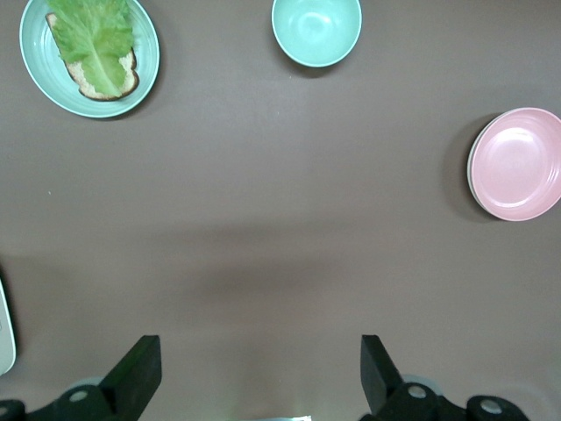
depth of the pink plate seen at (518,164)
Answer in mm.
609 millimeters

does the camera sit more than 1000 millimeters from the surface at (433,335)
no

Can you tell how far the surface at (255,217) is from the camera in mm?
602 millimeters

Find the distance between the surface at (522,196) and the pink plate seen at (518,164). Answer in mm.
62 millimeters

